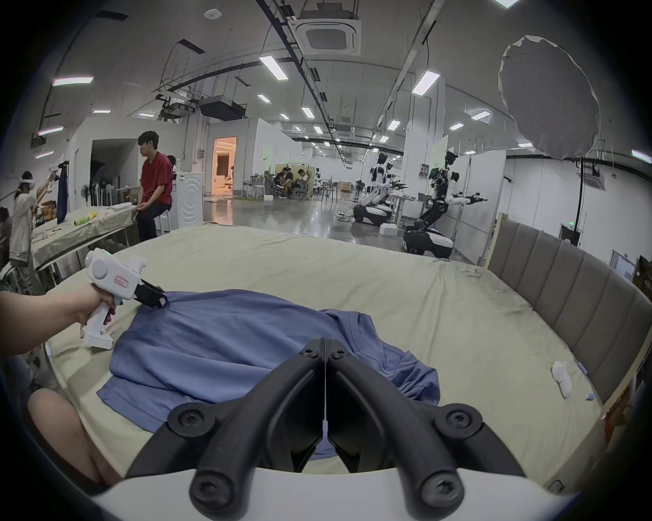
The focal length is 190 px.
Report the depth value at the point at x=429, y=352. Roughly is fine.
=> 35 centimetres
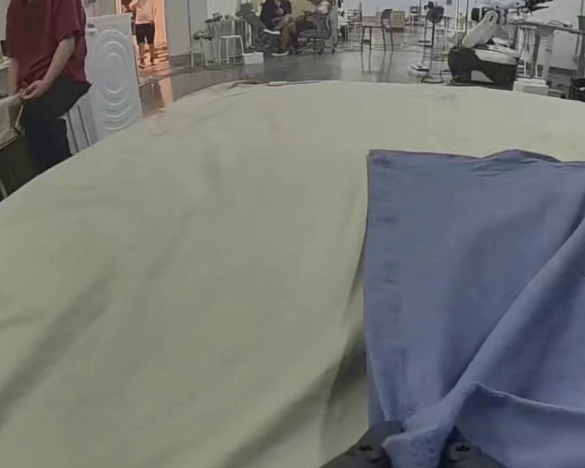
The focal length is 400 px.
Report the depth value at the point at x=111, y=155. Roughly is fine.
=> 64 centimetres
